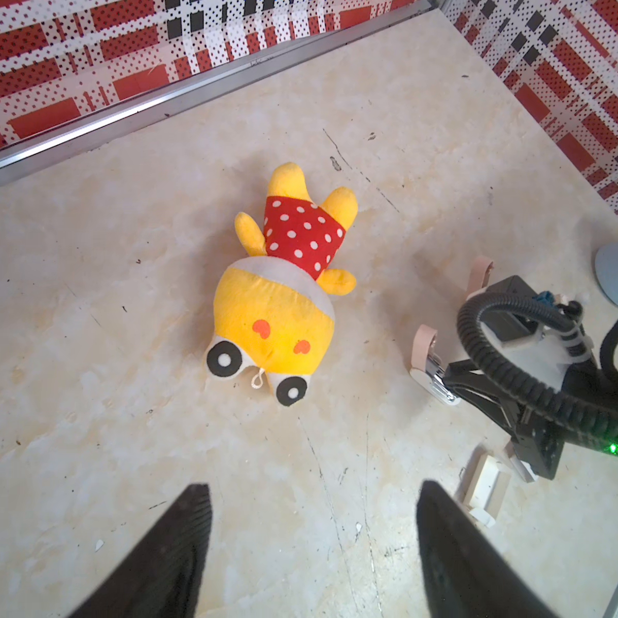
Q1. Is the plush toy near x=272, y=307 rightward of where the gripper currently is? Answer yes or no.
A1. no

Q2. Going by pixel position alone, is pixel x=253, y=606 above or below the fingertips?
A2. below

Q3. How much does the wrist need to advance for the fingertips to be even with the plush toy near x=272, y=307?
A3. 20.0 centimeters

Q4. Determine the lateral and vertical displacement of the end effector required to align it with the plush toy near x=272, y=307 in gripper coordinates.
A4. left by 3.0 centimeters; down by 4.5 centimeters

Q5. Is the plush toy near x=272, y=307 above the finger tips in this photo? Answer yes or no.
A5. yes

